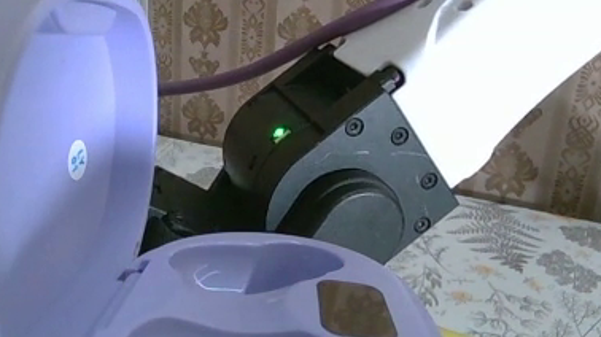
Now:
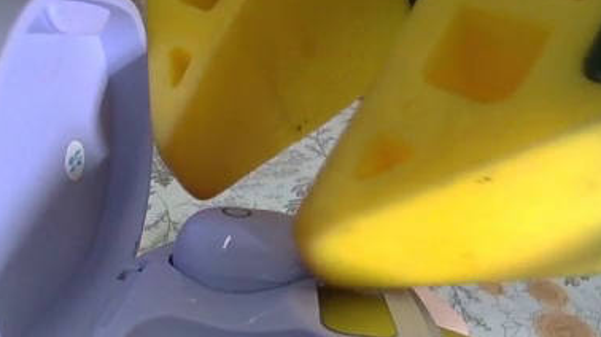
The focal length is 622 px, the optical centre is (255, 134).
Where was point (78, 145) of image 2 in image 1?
moved
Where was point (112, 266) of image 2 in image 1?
on the gripper
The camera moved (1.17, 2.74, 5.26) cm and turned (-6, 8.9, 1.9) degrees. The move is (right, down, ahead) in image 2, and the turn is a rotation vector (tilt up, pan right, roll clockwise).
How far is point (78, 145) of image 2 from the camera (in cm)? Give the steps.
In image 1: it moved, so can't triangulate
Depth by eye: about 8.4 cm
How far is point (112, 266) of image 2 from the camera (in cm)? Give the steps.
In image 1: it moves with the camera, so can't triangulate
Depth by eye: about 8.9 cm
